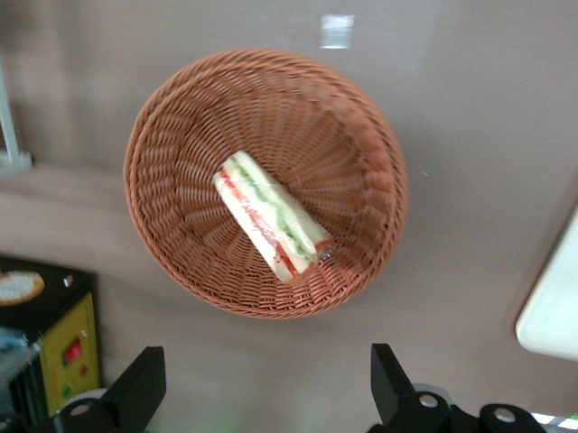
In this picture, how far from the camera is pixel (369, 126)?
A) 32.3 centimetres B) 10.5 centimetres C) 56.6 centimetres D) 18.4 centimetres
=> A) 32.3 centimetres
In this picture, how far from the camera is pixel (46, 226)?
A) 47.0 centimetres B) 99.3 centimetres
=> A) 47.0 centimetres
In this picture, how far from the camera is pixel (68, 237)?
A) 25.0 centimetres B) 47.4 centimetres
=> B) 47.4 centimetres
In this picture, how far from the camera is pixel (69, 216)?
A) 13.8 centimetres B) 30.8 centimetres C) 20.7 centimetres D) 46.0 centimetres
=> D) 46.0 centimetres
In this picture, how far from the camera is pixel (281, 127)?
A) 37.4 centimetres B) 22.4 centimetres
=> A) 37.4 centimetres
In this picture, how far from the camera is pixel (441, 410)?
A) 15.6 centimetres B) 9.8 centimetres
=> B) 9.8 centimetres
